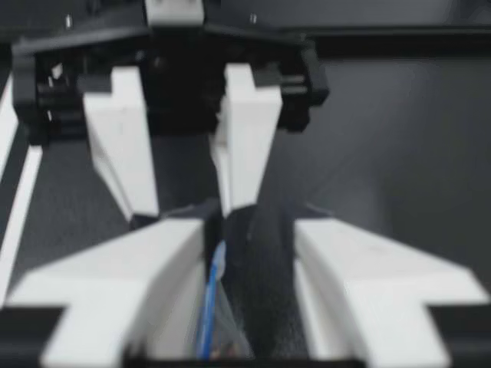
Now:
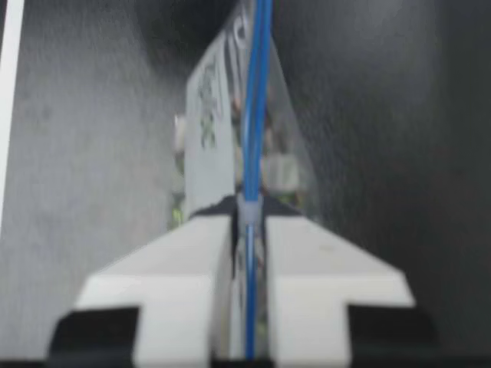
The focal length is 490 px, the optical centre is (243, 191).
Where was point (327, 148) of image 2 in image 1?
out of view
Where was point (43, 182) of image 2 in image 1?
out of view
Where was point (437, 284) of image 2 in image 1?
out of view
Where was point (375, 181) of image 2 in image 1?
out of view
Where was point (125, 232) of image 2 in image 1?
out of view
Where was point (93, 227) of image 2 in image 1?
out of view
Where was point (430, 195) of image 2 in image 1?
out of view
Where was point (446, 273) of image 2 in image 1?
out of view
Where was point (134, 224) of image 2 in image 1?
out of view
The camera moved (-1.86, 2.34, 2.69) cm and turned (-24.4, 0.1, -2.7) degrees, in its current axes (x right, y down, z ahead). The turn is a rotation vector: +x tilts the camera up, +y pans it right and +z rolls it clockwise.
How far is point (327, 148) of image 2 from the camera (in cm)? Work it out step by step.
Same point in image 1: out of view, so can't triangulate
Estimated depth ~ 36.3 cm
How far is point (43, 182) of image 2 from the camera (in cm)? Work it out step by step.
Same point in image 1: out of view, so can't triangulate
Estimated depth ~ 34.4 cm
